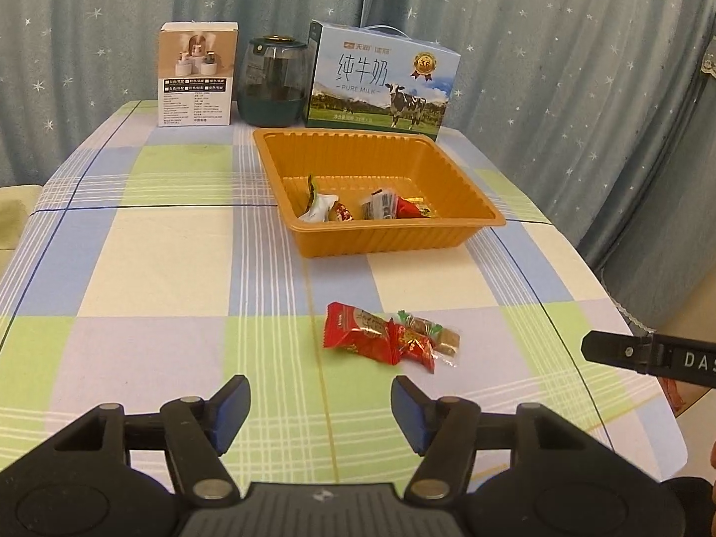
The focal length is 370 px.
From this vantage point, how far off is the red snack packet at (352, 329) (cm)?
Maybe 29.4 cm.
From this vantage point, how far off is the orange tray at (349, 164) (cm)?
Maybe 50.6 cm.
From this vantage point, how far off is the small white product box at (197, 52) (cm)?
Maybe 49.6 cm.
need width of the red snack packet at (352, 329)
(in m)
Probably around 0.035 m.
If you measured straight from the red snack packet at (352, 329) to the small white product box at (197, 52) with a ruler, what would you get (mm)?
Looks like 524 mm.
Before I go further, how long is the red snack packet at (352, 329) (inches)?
Estimated 2.4 in.
